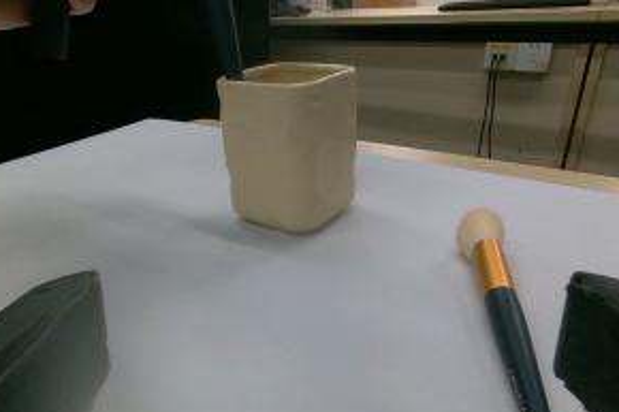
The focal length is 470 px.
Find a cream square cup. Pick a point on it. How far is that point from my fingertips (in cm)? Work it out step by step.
Where the fingertips would meet: at (324, 282), depth ≈ 11.2 cm
Cream square cup: at (289, 107), depth ≈ 29.3 cm
Ahead = object depth − fingertip depth = 29.3 − 11.2 = 18.1 cm
Right of the fingertips ≈ -0.8 cm
Down from the fingertips ≈ -10.0 cm
Total distance = √(ahead² + right² + down²) = √(18.1² + (-0.8)² + (-10.0)²) = 20.7 cm
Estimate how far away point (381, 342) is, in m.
0.240
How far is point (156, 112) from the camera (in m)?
1.156
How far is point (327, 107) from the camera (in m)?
0.308
